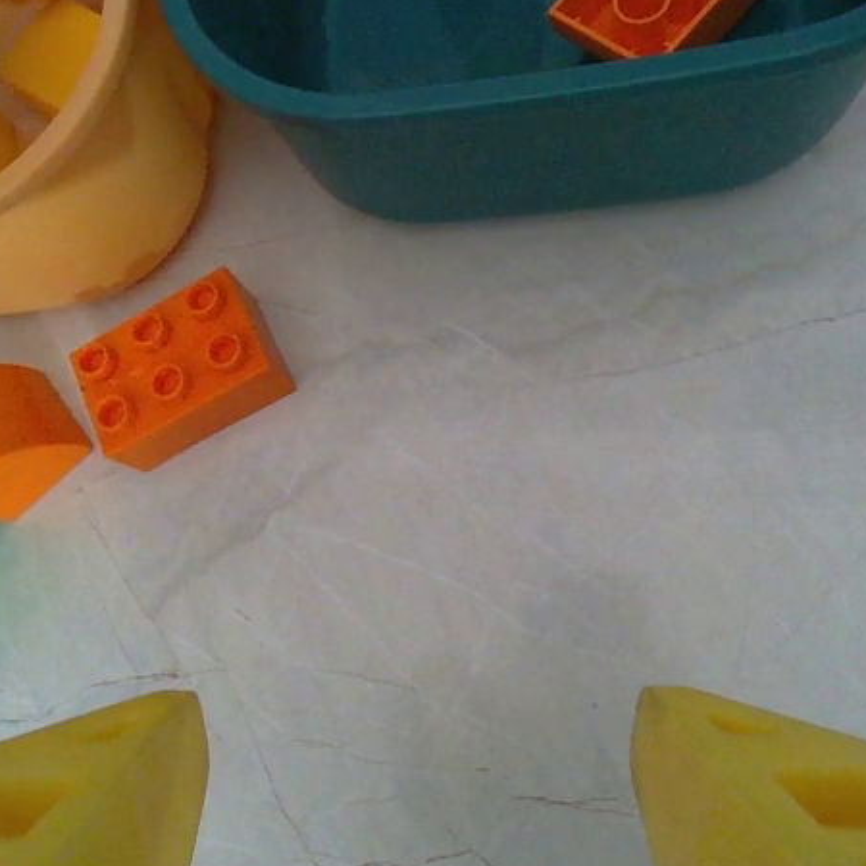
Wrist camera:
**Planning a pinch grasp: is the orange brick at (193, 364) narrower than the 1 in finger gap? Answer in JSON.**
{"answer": false}

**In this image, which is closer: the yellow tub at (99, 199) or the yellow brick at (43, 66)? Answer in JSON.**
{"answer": "yellow tub"}

